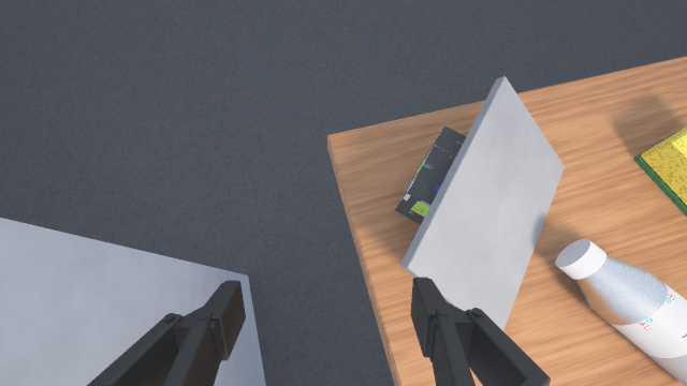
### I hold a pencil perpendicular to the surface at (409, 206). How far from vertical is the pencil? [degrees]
90°

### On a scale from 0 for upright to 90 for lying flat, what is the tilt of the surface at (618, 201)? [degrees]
90°

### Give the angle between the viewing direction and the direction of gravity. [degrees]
19°

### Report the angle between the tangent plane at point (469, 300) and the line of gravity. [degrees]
57°

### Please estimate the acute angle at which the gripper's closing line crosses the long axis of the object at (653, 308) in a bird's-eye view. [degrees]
45°

